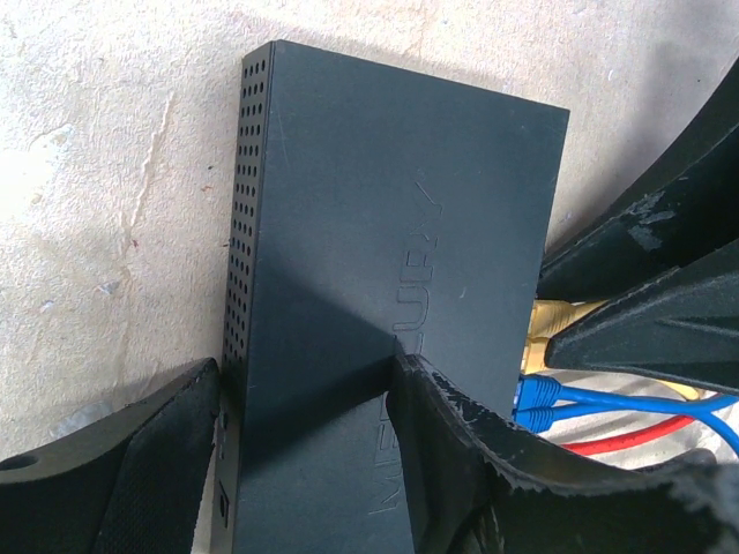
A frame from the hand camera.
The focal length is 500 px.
<question>Taking 0.06 m as the threshold, is the spot at pixel [256, 24] beyond it from the camera? Format: JSON</question>
<answer>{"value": true}</answer>
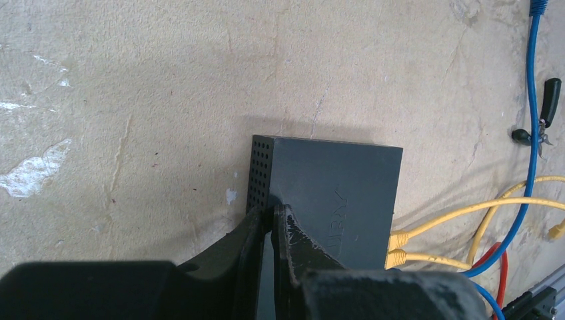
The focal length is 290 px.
<question>Taking 0.3 m as the threshold, is the spot at pixel [242, 136] beyond it from the camera? Format: JSON</question>
<answer>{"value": false}</answer>
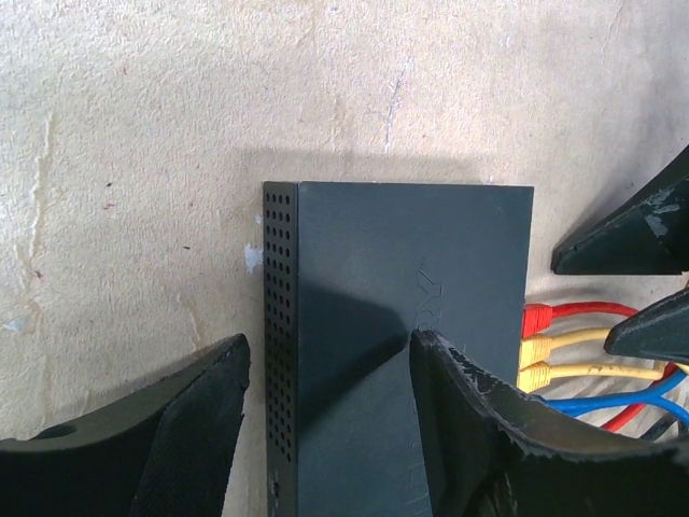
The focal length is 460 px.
<question>Taking 0.11 m as the threshold, is the spot at pixel [408, 285] beyond it from the camera? Format: JSON</question>
<answer>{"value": true}</answer>
